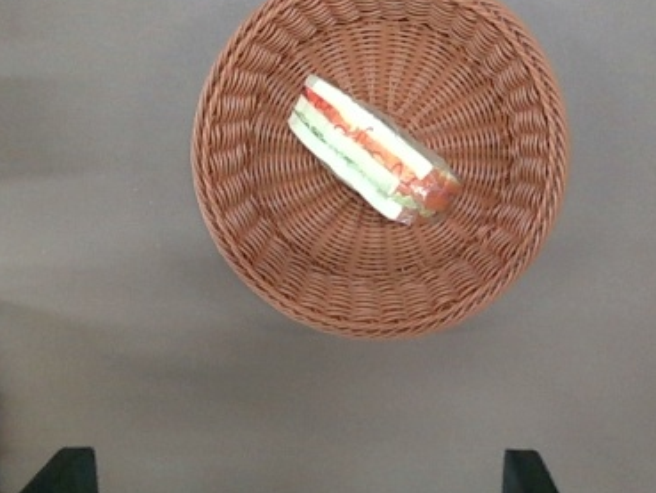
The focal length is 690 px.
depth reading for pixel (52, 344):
644 millimetres
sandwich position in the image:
(370, 148)
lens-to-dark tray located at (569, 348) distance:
not in the image
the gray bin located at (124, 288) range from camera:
not in view
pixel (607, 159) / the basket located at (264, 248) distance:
302 millimetres
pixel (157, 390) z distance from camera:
648 millimetres
